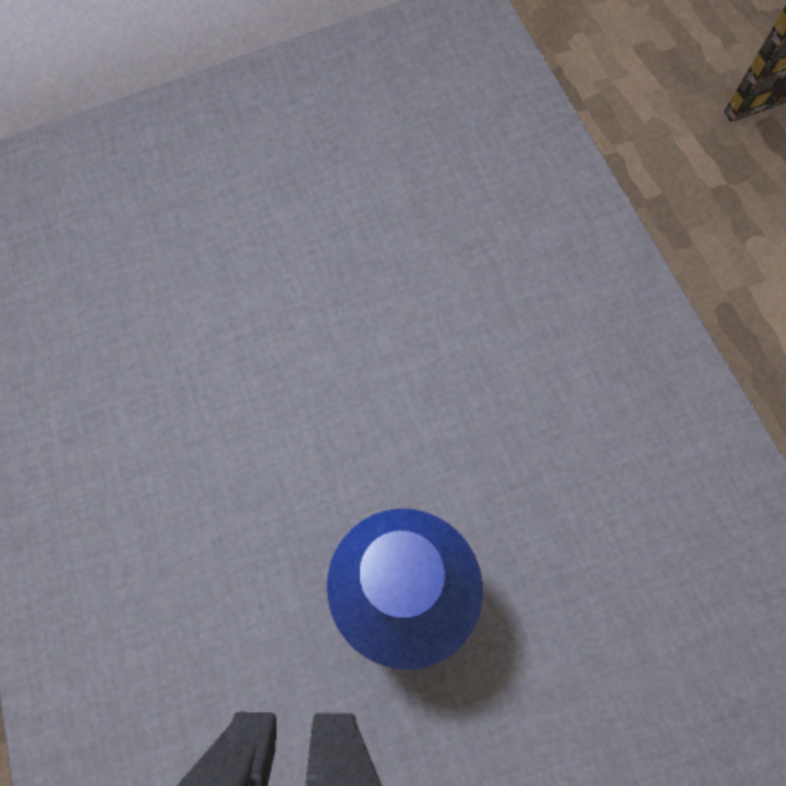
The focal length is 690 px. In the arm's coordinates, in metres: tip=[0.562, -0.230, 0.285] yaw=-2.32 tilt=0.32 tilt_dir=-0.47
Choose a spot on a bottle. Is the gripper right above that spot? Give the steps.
Bottle: at (405, 588)
Spot straight below the gripper: (374, 671)
Gap right in the image ≈ 0.021 m
Gap up in the image ≈ 0.035 m
Image right, in the arm's axes = (cos(yaw), sin(yaw)) = (cos(-2.32), sin(-2.32)) = (-0.681, -0.732)
Image up, in the arm's axes = (-sin(yaw), cos(yaw)) = (0.732, -0.681)
Move = gap right * image right + gap up * image up = 0.021 * (-0.681, -0.732) + 0.035 * (0.732, -0.681) = (0.011, -0.039) m
New position = tip + move = (0.562, -0.230) + (0.011, -0.039) = (0.573, -0.269) m
Length of the move = sqrt(0.011^2 + (-0.039)^2) = 0.041 m
Lined up (within 0.02 m)? 0.041 >= 0.02, so no
